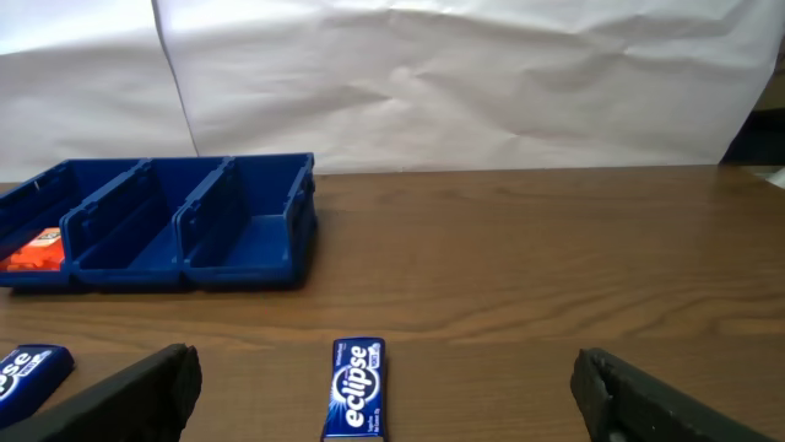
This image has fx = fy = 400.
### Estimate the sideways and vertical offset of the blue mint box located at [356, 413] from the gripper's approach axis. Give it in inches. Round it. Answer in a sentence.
It's 1 in left and 6 in down.

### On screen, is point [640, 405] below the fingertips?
Yes.

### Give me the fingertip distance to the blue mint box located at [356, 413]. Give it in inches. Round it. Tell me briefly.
Estimated at 7 in.

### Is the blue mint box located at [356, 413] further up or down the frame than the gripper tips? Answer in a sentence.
In the frame, the blue mint box located at [356, 413] appears further down.

